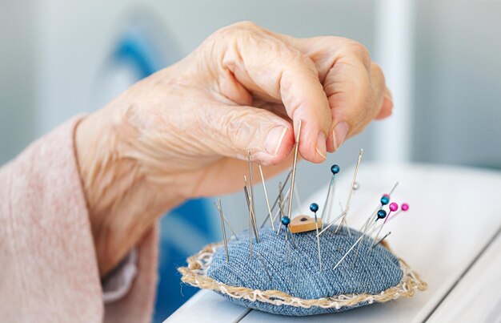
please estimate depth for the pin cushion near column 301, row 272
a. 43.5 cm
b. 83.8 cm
a.
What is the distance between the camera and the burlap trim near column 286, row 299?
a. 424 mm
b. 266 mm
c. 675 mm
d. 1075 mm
a.
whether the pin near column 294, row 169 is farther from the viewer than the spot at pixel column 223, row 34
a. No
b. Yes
a.
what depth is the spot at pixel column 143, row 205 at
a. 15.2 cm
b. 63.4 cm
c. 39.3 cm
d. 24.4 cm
b.
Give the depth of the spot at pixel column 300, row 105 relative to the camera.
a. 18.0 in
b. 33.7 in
a.
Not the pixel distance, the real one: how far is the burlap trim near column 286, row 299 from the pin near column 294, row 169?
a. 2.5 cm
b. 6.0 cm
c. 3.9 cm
b.
